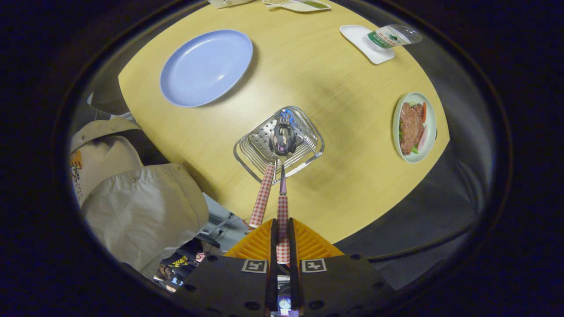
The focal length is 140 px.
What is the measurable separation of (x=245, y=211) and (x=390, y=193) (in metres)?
0.404

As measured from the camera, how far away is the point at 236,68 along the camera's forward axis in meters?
0.190

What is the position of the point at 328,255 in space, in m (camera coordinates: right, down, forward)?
(0.030, 0.072, 0.077)

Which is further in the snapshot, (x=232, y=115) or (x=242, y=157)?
(x=242, y=157)

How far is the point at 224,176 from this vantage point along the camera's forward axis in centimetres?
30.1

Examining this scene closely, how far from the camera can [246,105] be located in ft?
0.774

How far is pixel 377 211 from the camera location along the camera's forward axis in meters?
0.350

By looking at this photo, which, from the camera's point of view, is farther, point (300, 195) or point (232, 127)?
point (300, 195)

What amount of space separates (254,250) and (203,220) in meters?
0.253

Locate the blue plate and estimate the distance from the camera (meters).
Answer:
[206,68], 0.187 meters

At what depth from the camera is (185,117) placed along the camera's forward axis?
0.790 ft

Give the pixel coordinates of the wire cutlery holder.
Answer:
(308,125)

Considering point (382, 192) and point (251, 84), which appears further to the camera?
point (382, 192)

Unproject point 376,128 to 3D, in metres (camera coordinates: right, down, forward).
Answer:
(0.191, -0.086, 0.252)

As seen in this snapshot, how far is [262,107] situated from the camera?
9.38 inches

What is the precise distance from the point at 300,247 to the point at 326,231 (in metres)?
0.350

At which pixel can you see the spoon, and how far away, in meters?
(282, 207), 0.148 meters

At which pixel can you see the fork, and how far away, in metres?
(263, 198), 0.157 metres

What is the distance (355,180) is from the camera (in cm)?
30.5

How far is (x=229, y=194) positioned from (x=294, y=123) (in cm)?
23.7

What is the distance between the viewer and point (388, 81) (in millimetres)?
201

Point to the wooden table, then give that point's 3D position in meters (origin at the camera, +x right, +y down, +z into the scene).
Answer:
(335, 88), at (0.092, -0.162, 0.221)
